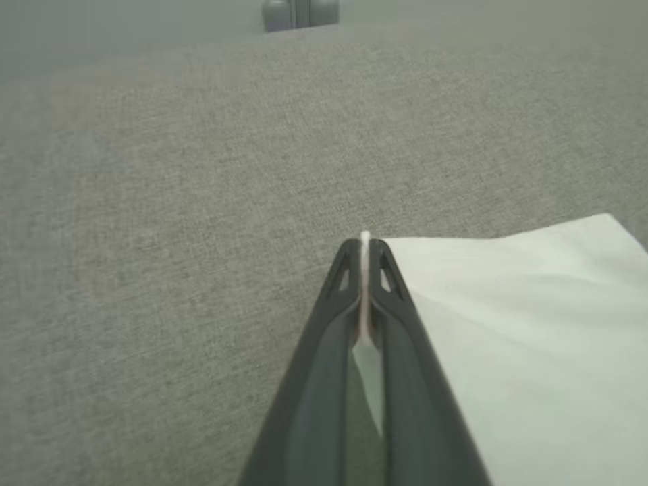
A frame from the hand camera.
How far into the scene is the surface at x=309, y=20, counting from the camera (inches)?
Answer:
18.5 in
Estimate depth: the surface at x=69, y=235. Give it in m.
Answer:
0.130 m
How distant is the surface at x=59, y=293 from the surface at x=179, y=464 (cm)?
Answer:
7.1 cm
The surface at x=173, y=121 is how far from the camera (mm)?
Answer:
159 mm
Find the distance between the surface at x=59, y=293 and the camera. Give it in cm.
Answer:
11.9 cm
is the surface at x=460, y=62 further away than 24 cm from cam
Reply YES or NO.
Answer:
NO
